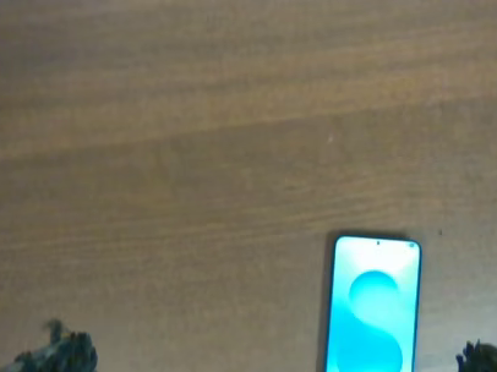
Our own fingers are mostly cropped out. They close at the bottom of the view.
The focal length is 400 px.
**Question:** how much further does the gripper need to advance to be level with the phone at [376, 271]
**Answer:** 0.217 metres ahead.

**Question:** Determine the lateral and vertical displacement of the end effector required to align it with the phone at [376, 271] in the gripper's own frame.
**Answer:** The gripper should go 0.078 metres to the right and 0.117 metres down.

